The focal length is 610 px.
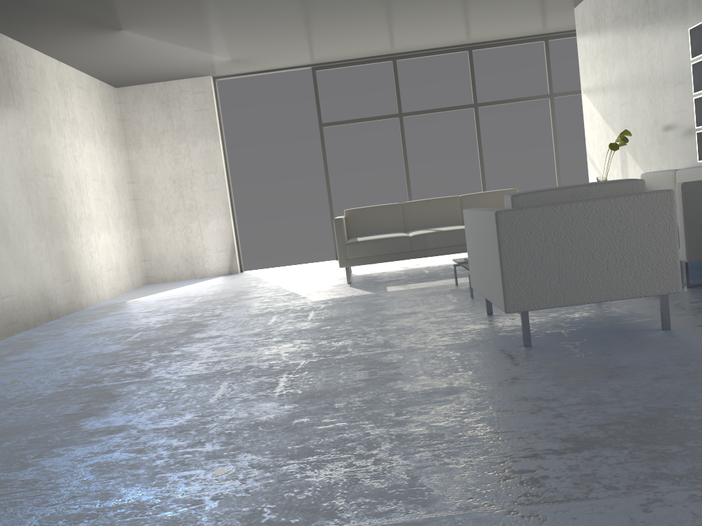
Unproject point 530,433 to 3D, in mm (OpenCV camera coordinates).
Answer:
(503, 478, 1704)

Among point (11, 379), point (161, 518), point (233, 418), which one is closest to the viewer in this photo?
point (161, 518)

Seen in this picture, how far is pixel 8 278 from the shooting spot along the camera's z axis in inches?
190

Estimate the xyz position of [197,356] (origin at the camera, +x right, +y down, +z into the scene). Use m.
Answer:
(-0.81, 0.50, 3.22)

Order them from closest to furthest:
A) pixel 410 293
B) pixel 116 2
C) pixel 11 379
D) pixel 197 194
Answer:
pixel 11 379, pixel 410 293, pixel 116 2, pixel 197 194

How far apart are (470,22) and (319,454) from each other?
599 cm

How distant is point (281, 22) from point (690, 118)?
3.65m

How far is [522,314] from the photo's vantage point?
2590mm

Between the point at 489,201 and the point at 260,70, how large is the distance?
351 cm

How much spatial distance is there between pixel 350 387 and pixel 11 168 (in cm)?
413

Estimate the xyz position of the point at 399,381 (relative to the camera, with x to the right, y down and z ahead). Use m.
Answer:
(0.19, 0.46, 2.34)

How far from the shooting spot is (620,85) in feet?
18.8

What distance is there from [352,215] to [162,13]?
8.01ft

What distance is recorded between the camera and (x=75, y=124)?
634cm

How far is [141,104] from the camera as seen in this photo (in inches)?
300

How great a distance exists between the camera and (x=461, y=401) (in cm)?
203

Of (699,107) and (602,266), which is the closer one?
(602,266)

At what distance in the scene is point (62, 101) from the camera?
6.12 metres

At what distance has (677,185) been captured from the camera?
334cm

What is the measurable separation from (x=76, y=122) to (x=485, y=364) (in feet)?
18.2

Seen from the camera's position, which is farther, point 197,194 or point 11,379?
point 197,194

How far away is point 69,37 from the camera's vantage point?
216 inches

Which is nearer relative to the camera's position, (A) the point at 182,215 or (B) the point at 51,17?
(B) the point at 51,17
